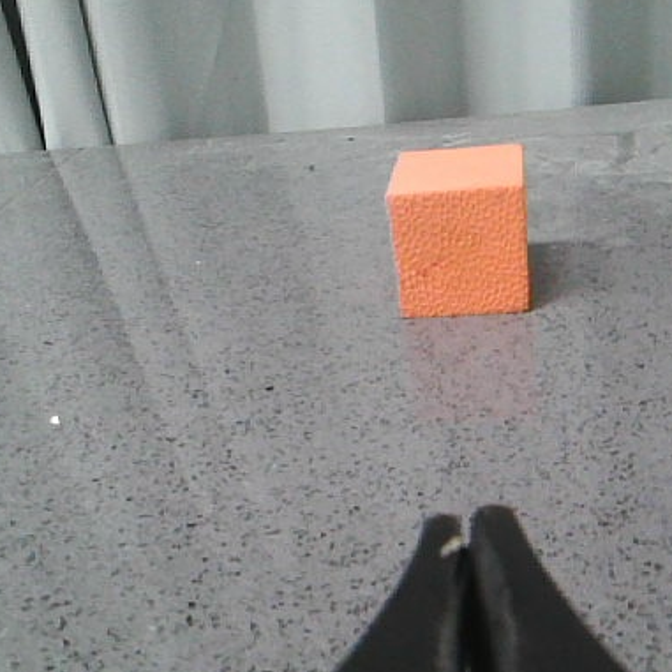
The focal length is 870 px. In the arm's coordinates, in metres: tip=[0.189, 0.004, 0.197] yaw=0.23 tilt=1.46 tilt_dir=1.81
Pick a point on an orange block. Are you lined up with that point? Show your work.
Orange block: pixel (457, 200)
Going straight down, the gripper lands: below the image
Gap right in the image ≈ -0.012 m
Gap up in the image ≈ 0.266 m
Image right, in the arm's axes = (cos(yaw), sin(yaw)) = (cos(0.23), sin(0.23)) = (0.974, 0.228)
Image up, in the arm's axes = (-sin(yaw), cos(yaw)) = (-0.228, 0.974)
Move = gap right × image right + gap up × image up = -0.012 × (0.974, 0.228) + 0.266 × (-0.228, 0.974) = (-0.072, 0.256) m
New position = tip + move = (0.189, 0.004) + (-0.072, 0.256) = (0.117, 0.260) m
Length of the move = √((-0.072)² + 0.256²) = 0.266 m
Lined up (within 0.02 m)? 0.266 ≥ 0.02, so no
